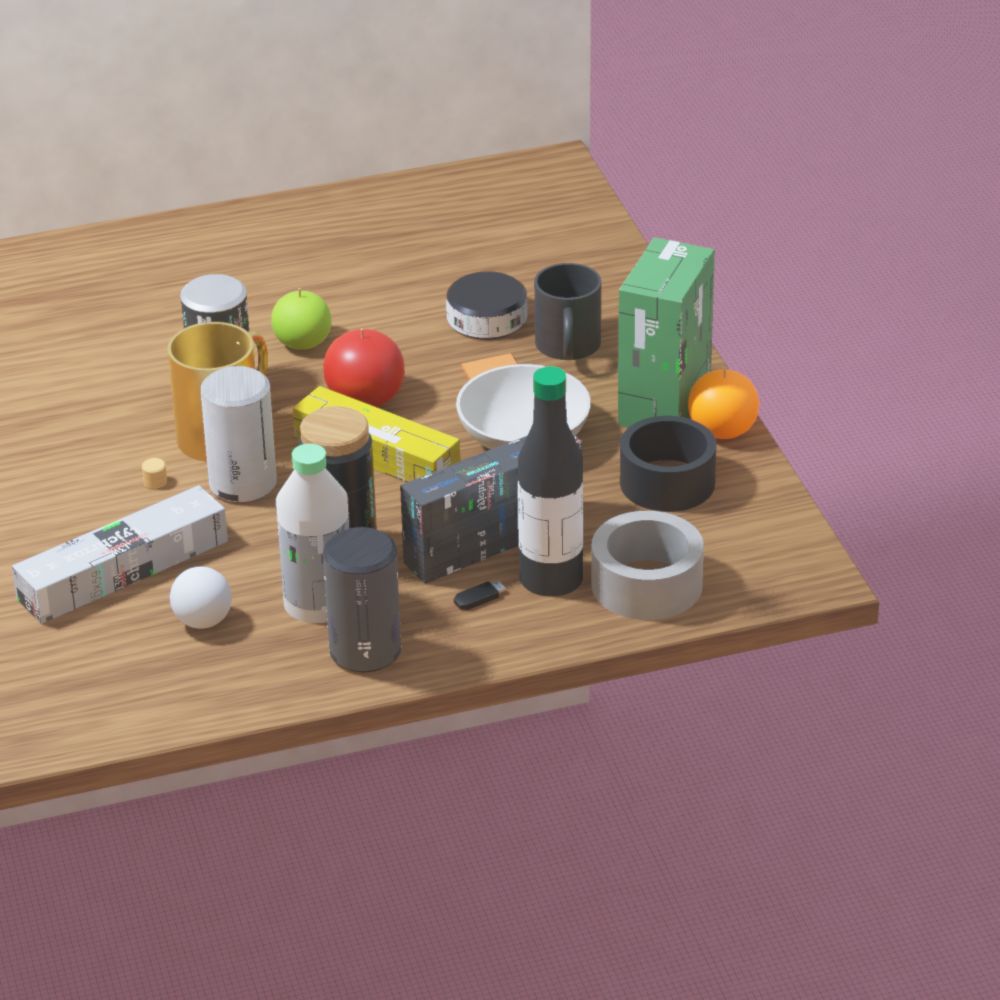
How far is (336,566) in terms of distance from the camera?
2768mm

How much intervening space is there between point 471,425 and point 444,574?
0.630 ft

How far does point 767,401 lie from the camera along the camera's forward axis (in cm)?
464.4

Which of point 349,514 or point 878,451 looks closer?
point 349,514

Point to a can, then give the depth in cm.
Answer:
(239, 434), 298.9 cm

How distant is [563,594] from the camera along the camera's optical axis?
292.0cm

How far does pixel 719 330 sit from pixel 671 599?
1.96 m

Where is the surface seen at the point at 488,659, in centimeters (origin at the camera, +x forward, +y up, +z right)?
(284.8, -14.6, -1.0)

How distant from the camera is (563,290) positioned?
3.26 metres

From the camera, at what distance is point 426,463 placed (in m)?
3.03

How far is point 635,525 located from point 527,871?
1019 millimetres

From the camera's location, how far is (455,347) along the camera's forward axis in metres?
3.25

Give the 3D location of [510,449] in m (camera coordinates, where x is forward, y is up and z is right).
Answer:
(2.948, 0.048, 0.010)

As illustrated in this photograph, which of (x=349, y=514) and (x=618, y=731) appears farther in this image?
(x=618, y=731)

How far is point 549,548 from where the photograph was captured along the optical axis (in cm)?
288.5

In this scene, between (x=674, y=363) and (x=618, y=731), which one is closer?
(x=674, y=363)

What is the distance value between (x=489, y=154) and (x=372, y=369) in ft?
1.74

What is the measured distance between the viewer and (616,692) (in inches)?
162.17
